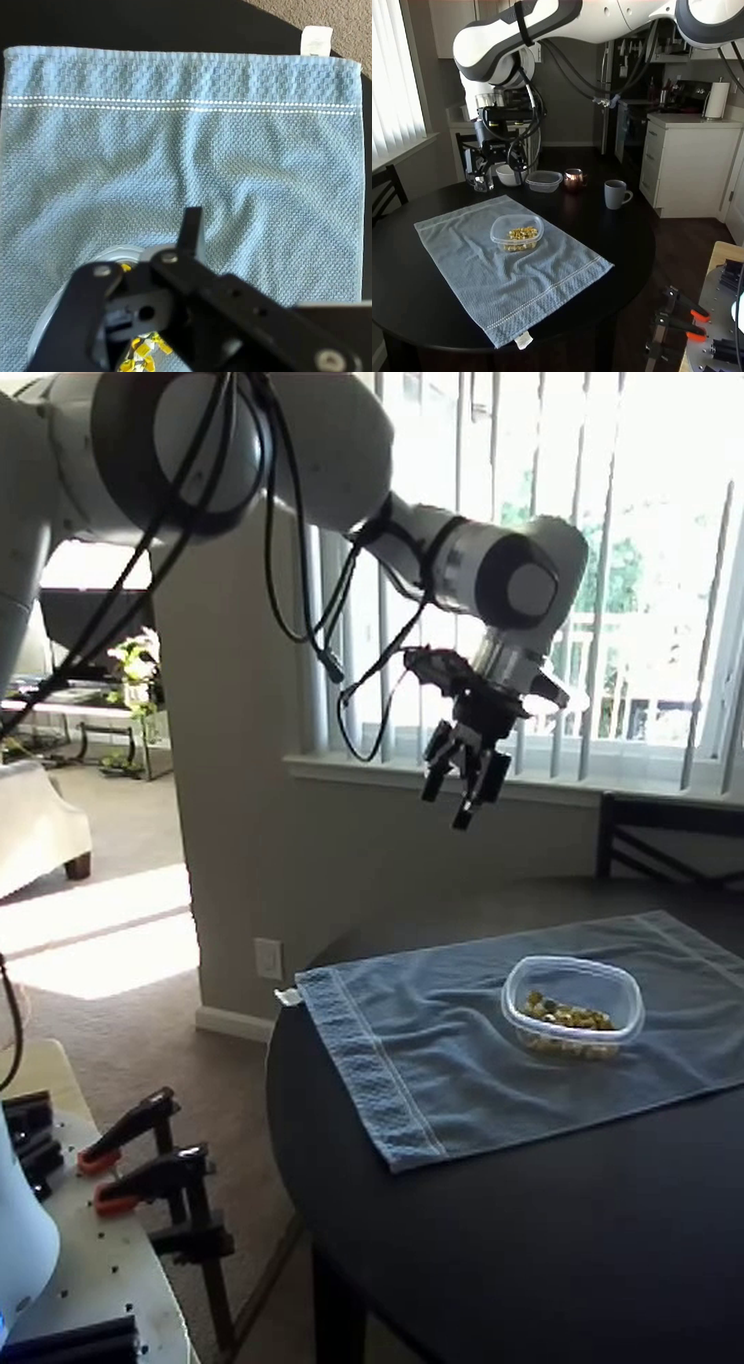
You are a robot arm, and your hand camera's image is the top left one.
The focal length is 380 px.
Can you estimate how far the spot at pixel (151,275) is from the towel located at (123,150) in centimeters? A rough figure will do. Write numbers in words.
Thirty-three centimetres
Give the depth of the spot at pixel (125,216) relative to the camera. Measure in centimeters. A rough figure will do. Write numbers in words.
Forty-four centimetres
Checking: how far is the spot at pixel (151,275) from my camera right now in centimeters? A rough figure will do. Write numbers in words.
Eleven centimetres
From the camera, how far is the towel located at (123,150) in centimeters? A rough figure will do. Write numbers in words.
Forty-four centimetres
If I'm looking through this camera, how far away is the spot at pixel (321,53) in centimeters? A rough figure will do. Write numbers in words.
Forty-two centimetres
